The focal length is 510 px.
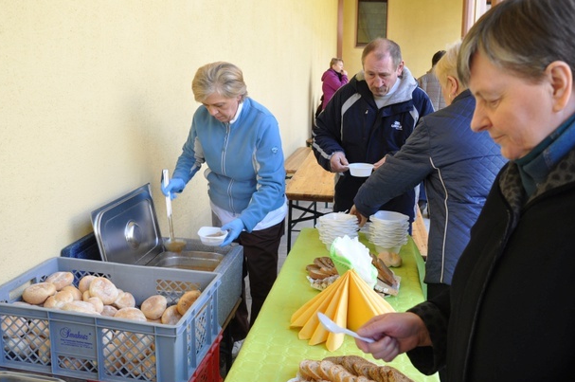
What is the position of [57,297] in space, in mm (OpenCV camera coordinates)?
(-738, 340, 1638)

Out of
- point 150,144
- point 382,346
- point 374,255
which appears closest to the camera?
point 382,346

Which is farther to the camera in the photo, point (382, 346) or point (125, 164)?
point (125, 164)

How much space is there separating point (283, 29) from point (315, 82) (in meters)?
3.67

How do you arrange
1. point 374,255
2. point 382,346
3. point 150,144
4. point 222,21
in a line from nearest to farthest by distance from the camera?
point 382,346 → point 374,255 → point 150,144 → point 222,21

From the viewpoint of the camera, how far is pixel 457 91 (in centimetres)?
187

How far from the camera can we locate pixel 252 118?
2.49 meters

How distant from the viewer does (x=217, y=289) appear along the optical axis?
1792 mm

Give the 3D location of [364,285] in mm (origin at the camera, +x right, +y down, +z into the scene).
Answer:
(243, 300, 1600)

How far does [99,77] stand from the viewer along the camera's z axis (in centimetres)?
211

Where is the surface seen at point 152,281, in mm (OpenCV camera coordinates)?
(-501, 339, 1895)

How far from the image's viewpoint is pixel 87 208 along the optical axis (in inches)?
81.8

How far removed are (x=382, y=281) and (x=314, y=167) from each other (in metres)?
3.07

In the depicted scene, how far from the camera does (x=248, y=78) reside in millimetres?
4338

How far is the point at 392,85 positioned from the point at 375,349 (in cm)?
208

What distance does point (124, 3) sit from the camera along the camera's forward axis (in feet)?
7.47

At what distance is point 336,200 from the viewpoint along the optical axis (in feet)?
10.5

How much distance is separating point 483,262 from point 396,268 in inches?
52.3

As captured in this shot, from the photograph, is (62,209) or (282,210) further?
(282,210)

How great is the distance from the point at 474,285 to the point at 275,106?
4863mm

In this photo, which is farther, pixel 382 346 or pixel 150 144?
pixel 150 144

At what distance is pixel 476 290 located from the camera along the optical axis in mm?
849

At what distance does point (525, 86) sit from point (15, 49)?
1529 mm
